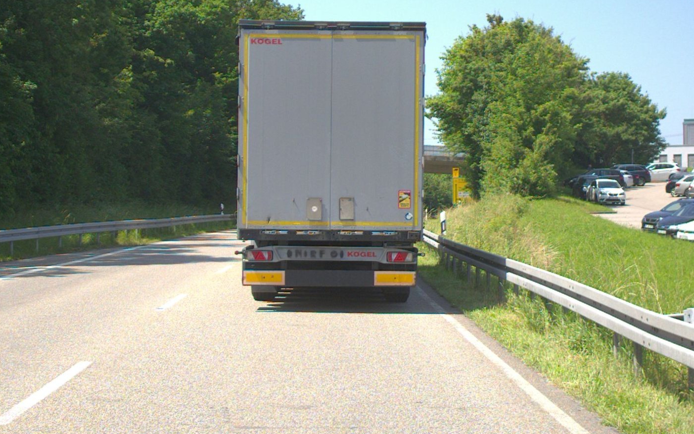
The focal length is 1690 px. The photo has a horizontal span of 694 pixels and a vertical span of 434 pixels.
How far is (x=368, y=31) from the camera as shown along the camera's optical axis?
22472mm

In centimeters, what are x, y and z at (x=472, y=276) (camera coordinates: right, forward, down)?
(244, 3294, 114)

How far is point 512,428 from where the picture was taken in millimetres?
11654

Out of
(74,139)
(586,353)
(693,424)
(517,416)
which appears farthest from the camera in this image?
(74,139)

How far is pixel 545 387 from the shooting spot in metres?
14.4

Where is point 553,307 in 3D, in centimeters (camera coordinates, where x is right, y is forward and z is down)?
(243, 2000, 106)

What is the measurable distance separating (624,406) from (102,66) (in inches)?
2479

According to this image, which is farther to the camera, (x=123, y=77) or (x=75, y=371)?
(x=123, y=77)

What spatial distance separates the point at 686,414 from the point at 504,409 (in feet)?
4.51

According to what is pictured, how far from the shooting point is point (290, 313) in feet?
75.5

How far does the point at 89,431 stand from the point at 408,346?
7421 mm

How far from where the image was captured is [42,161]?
202 feet

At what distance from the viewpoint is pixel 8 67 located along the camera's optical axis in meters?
52.2

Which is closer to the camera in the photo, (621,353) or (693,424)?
(693,424)

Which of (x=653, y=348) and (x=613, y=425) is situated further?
(x=653, y=348)

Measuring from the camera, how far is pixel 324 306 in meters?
24.8

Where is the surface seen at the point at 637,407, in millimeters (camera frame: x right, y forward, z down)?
(2147, 12567, 1395)

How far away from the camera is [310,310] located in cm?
2363

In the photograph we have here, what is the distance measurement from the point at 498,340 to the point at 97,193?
179ft

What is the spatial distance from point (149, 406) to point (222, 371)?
2686 millimetres

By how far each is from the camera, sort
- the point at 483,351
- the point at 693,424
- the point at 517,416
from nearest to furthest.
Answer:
the point at 693,424 → the point at 517,416 → the point at 483,351

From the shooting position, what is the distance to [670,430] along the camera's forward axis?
11.2 m

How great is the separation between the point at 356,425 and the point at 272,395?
1.87m
